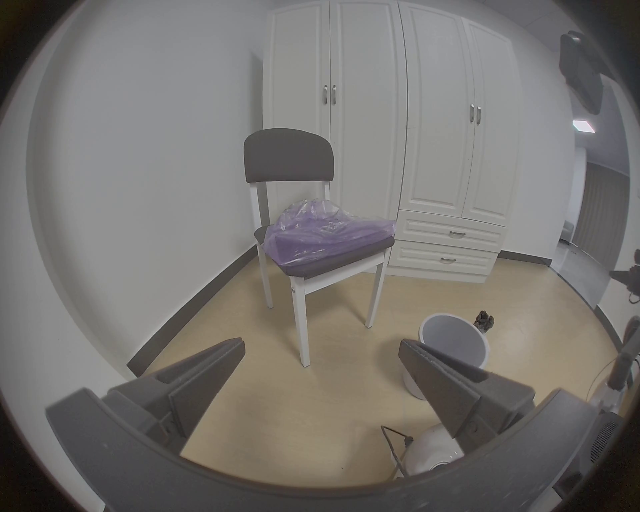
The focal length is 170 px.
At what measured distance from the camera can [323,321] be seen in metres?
0.787

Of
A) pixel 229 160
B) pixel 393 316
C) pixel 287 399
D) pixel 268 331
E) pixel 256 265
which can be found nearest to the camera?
pixel 287 399

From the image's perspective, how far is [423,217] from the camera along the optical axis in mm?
887

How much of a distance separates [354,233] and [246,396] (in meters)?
0.630

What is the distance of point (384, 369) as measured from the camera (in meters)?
0.556

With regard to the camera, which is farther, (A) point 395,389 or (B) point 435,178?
(B) point 435,178

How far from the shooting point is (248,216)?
121.0cm

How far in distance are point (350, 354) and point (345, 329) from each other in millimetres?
129

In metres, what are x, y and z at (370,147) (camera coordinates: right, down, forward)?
(0.266, -0.574, 0.790)

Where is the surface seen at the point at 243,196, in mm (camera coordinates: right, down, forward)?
(-535, -425, 1119)

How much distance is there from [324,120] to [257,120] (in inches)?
27.40

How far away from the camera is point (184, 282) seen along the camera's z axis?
2.337 ft

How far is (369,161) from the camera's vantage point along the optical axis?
0.827 metres

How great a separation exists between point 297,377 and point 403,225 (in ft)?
3.050

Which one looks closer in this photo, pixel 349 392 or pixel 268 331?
pixel 349 392

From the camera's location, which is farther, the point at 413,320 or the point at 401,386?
the point at 413,320

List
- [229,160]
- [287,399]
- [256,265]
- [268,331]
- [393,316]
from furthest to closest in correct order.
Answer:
[256,265], [229,160], [393,316], [268,331], [287,399]

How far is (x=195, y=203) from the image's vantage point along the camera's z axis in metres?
0.735

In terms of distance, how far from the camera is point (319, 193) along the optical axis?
966 millimetres

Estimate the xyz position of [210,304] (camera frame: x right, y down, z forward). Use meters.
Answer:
(-0.611, 0.268, 0.848)

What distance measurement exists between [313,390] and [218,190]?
108.7cm

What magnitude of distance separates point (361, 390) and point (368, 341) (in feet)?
0.730

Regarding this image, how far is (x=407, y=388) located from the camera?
0.470 meters
